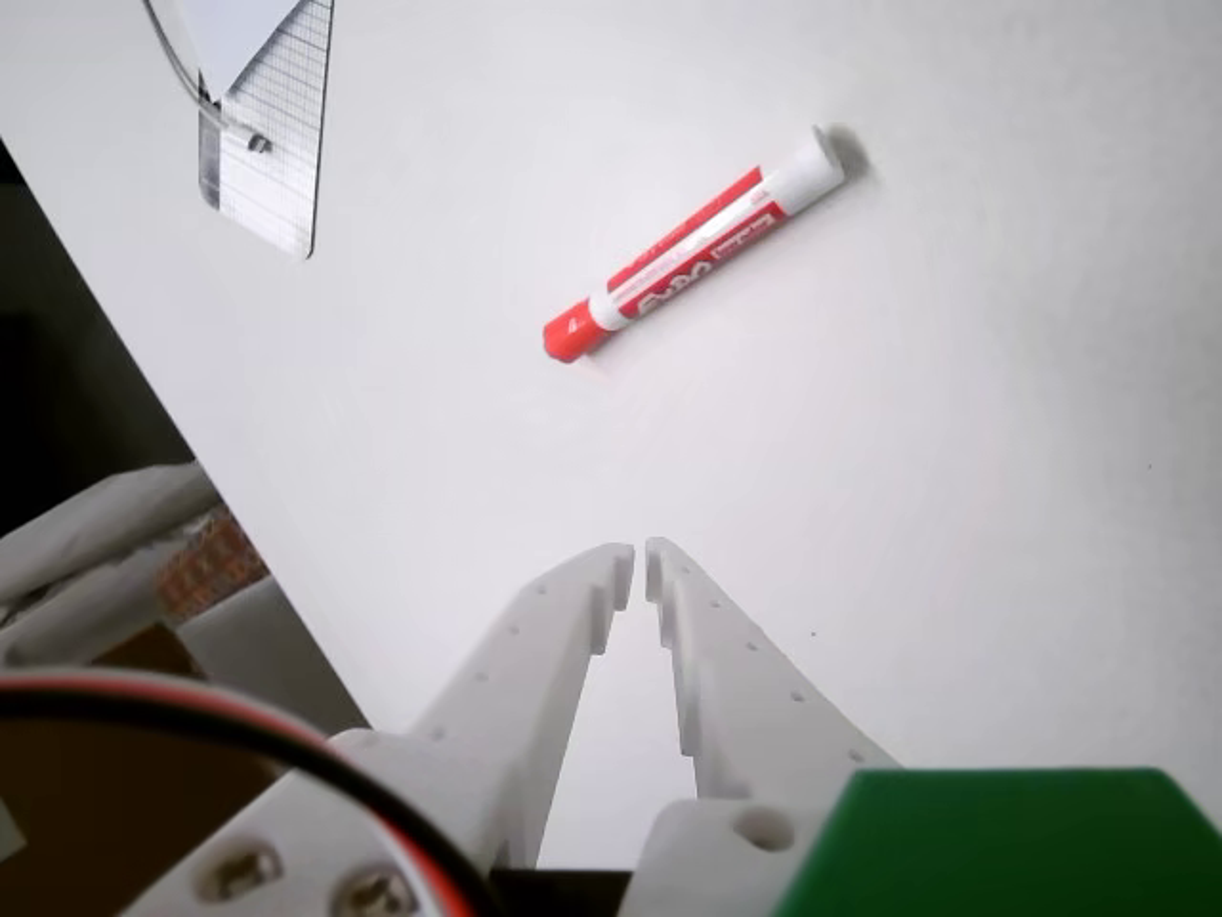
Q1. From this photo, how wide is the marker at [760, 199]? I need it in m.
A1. Approximately 0.016 m.

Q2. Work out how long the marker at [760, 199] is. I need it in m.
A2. Approximately 0.111 m.

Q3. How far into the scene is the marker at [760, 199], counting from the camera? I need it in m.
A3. Approximately 0.188 m.

